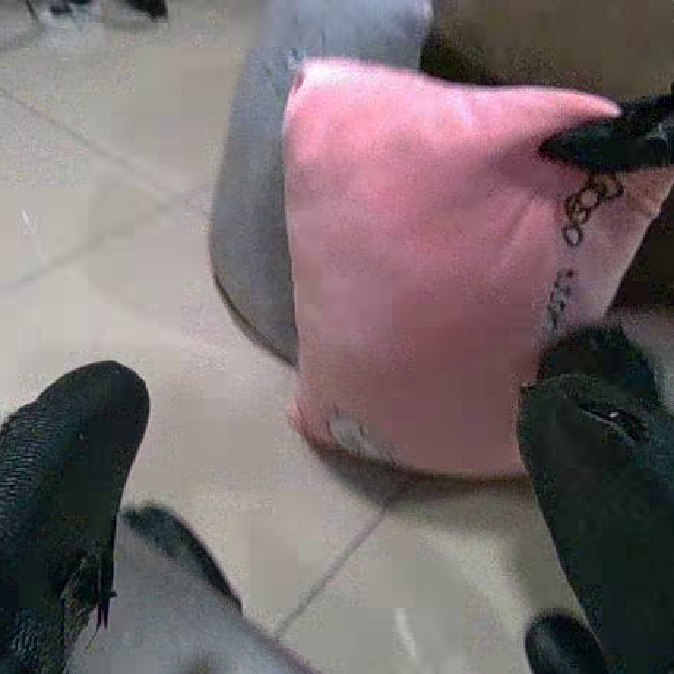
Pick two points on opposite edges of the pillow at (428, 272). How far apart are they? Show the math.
Actual size ≈ 23.9 cm
Edges: (291, 254), (611, 297)
Size in pixels = √((611 − 291)² + (297 − 254)²) = 323 px
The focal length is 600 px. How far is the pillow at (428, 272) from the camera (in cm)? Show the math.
Distance = focal length × actual size ÷ size in pixels = 600 × 23.9 ÷ 323 = 44.4 cm
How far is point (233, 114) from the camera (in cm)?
65.7
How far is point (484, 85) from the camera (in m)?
0.520
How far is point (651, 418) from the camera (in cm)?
7.9
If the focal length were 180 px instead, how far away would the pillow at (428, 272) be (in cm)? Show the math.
Distance = focal length × actual size ÷ size in pixels = 180 × 23.9 ÷ 323 = 13.3 cm
